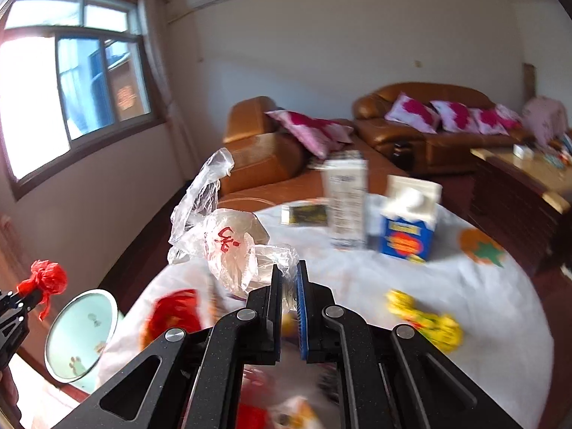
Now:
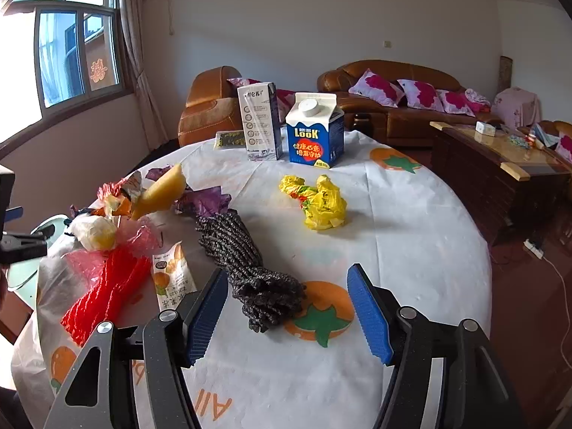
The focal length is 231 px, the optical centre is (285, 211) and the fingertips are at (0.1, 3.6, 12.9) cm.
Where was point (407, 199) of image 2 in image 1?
[499, 304]
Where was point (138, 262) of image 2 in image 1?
[253, 415]
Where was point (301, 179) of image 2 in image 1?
[412, 300]
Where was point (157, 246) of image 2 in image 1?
[268, 392]
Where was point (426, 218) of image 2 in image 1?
[515, 328]
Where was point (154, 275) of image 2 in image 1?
out of view
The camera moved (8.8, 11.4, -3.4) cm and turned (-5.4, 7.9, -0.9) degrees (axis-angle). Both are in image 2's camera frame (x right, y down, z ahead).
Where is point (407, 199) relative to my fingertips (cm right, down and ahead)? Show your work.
In image 1: (499, 304)
Lens distortion: too large to triangulate
Depth by eye: about 24.6 cm
Right of the camera: about 14.5 cm
Down from the camera: about -1.4 cm
Offset = (right, down, depth) - fingertips = (14.5, -1.4, 24.6) - (0.1, 3.6, 12.9) = (14.4, -5.0, 11.7) cm
Between the fingers? no
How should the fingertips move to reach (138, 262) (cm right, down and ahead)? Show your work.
In image 1: (253, 415)
Lens distortion: too large to triangulate
Depth by eye: about 17.9 cm
Right of the camera: about -13.6 cm
Down from the camera: about 4.7 cm
Offset = (right, down, depth) - fingertips = (-13.6, 4.7, 17.9) - (0.1, 3.6, 12.9) = (-13.7, 1.1, 5.0) cm
Between the fingers? no
